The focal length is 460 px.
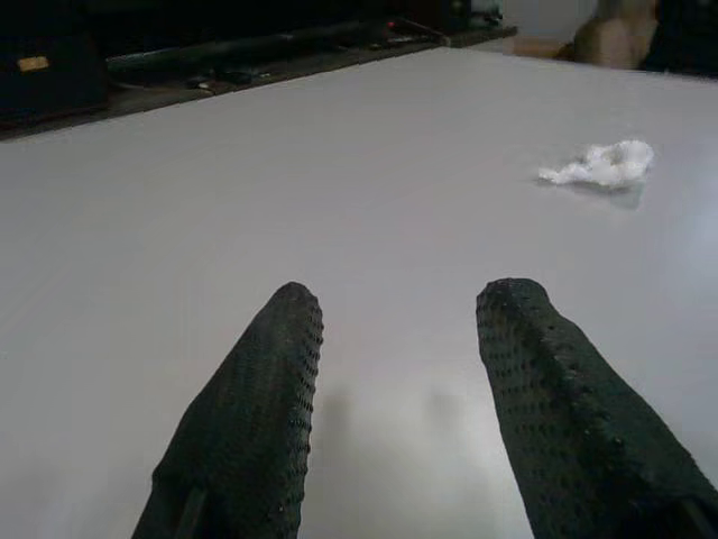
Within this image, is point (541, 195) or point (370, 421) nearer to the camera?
point (370, 421)

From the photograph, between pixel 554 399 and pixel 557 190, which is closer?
pixel 554 399

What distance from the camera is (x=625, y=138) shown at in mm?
446

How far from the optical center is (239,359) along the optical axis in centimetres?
7.3

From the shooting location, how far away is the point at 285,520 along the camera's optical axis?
0.069m

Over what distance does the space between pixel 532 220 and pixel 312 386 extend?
0.891ft

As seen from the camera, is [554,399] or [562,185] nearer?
[554,399]

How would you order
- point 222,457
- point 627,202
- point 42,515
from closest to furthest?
point 222,457 < point 42,515 < point 627,202

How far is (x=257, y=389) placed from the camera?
6.7cm

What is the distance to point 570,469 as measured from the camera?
0.206 ft

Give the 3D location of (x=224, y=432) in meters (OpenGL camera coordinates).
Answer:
(-0.018, -0.021, -0.061)

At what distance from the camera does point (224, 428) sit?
61 millimetres

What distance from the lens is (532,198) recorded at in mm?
348

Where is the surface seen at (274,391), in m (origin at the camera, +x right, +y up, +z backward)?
(-0.013, -0.018, -0.067)

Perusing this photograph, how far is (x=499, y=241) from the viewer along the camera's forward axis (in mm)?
299

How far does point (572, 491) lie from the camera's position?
2.45 inches

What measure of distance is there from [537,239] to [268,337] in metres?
0.261

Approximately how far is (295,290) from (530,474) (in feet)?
0.182

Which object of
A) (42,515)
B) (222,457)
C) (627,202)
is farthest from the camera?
(627,202)

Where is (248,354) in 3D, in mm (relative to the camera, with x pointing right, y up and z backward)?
(-18, -13, -73)

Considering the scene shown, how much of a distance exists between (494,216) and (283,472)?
29.1 centimetres

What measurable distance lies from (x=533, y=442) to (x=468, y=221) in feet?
0.859

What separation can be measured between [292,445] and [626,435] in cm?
4.6
